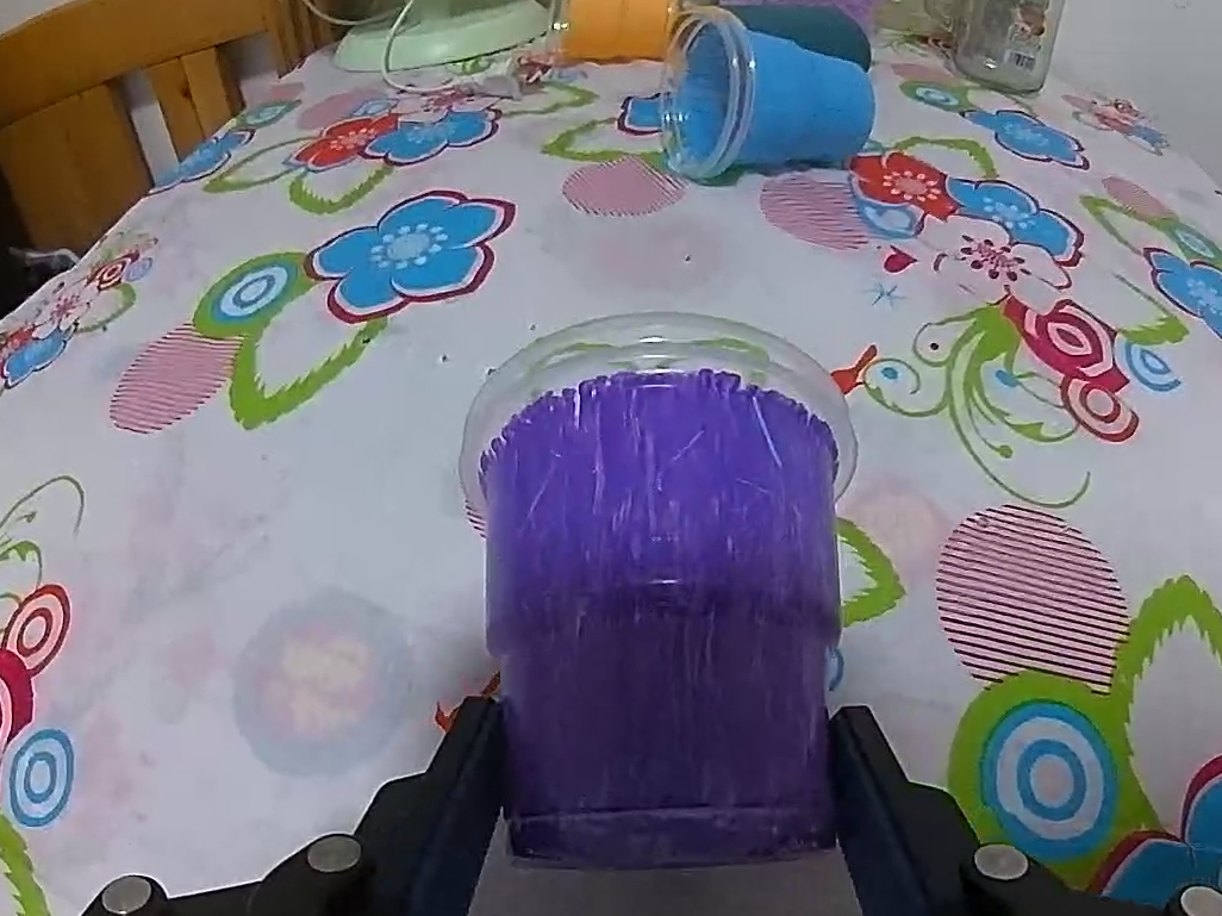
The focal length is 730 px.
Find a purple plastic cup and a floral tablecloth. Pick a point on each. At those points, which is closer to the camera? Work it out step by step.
Purple plastic cup: pixel (660, 636), depth ≈ 9.8 cm
Floral tablecloth: pixel (1071, 434), depth ≈ 20.8 cm
Comparison: 9.8 < 20.8
Closer to the camera: purple plastic cup
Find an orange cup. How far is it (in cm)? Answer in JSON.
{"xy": [618, 13], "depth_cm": 37.5}
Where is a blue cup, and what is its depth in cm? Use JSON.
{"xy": [773, 100], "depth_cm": 26.3}
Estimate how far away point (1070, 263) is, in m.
0.274
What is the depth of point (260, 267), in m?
0.266
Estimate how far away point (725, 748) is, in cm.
9.5
